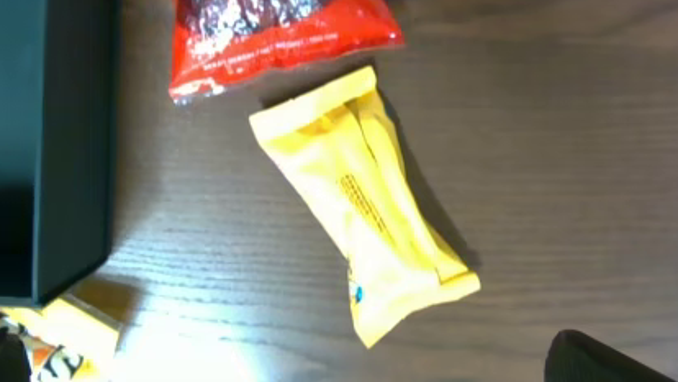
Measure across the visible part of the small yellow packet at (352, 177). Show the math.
True size ≈ 11.7 cm
Opposite edges: (309, 92), (418, 308)
Size in the image = √((418 - 309)² + (308 - 92)²) = 242 px
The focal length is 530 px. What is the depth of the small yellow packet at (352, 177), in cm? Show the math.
Depth = focal length · true size / size in the image = 530 · 11.7 / 242 = 25.6 cm
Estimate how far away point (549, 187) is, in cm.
27.5
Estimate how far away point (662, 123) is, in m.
0.27
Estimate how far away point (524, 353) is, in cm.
28.3
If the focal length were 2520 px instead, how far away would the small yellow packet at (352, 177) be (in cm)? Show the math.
Depth = focal length · true size / size in the image = 2520 · 11.7 / 242 = 121.8 cm
